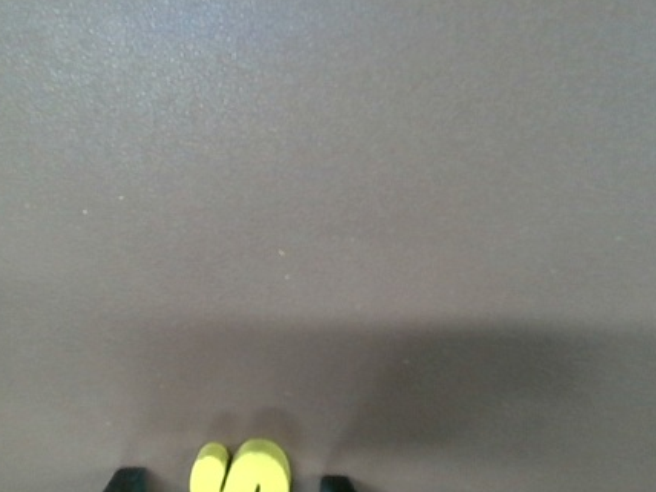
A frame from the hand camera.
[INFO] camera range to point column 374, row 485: 15 centimetres
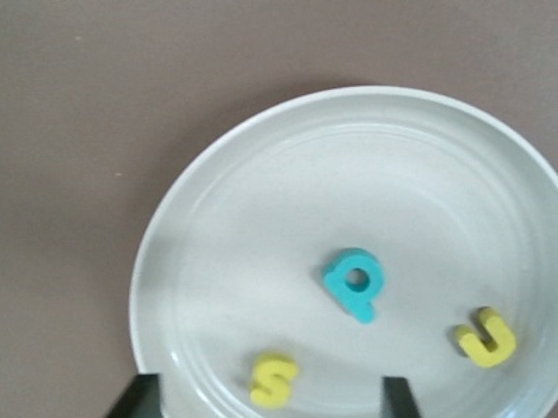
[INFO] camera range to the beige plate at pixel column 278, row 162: 23 centimetres
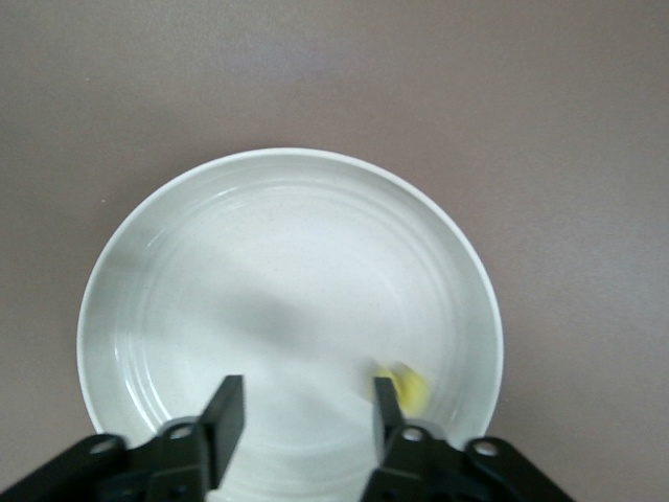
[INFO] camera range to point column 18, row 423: 22 centimetres
